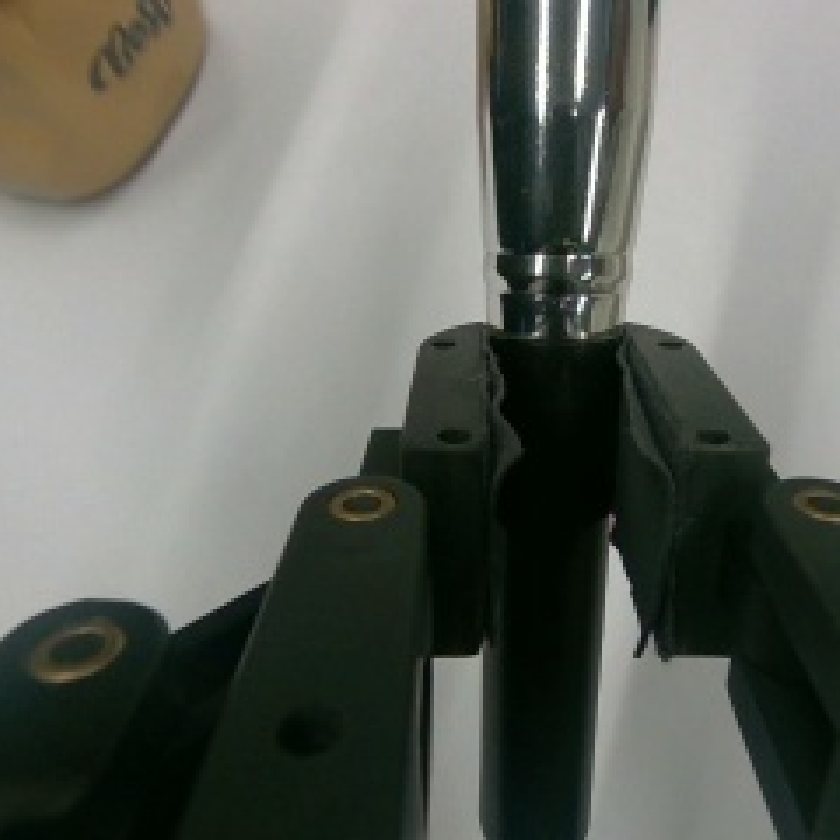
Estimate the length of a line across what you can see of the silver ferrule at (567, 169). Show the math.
Actual size ≈ 1.7 cm
Endpoints: (484, 169), (638, 169)
Apparent size = 638 - 484 = 154 px
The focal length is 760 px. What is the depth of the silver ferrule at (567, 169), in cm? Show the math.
Distance = focal length * actual size / apparent size = 760 * 1.7 / 154 = 8.4 cm
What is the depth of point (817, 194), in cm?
20.5
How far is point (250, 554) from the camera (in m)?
0.18
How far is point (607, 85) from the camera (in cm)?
8.3
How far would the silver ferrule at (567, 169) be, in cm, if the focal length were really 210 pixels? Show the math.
Distance = focal length * actual size / apparent size = 210 * 1.7 / 154 = 2.3 cm
